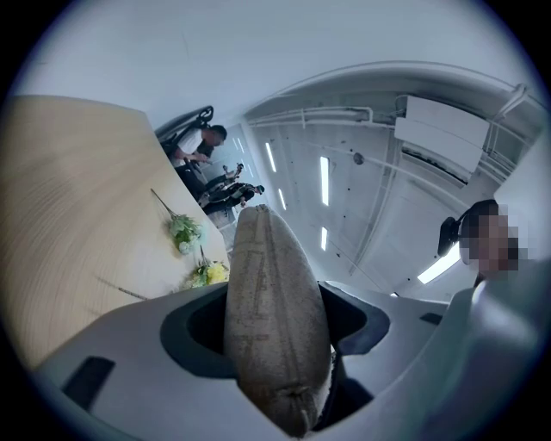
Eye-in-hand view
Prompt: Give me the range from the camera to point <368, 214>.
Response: ~274.6cm

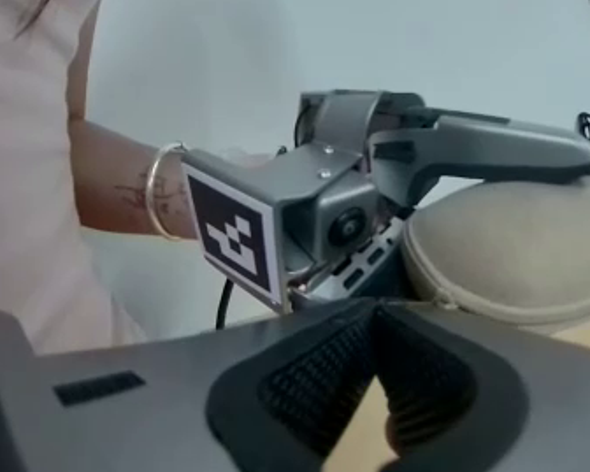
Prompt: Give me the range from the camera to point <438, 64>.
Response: ~45.5cm

